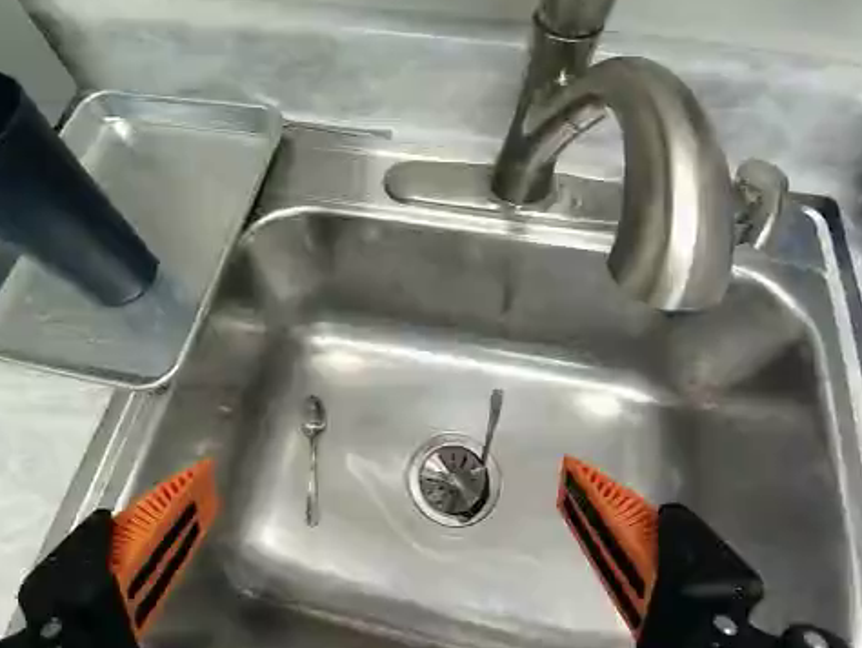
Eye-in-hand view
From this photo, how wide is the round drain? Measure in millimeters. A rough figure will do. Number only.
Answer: 112
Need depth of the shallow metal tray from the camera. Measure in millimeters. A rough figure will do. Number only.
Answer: 477
